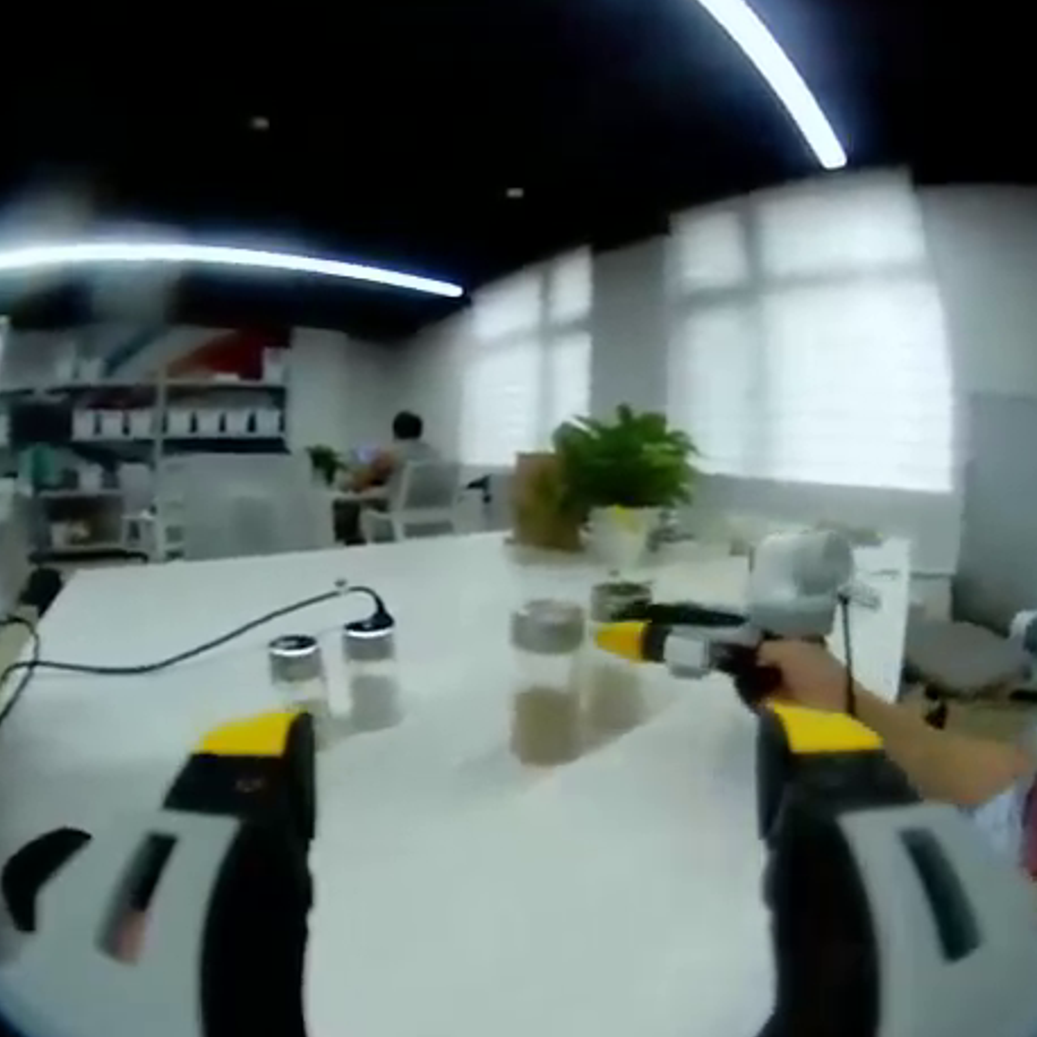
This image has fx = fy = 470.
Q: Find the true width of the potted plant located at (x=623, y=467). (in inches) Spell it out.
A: thirteen inches
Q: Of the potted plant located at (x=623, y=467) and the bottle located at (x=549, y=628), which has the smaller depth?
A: the bottle
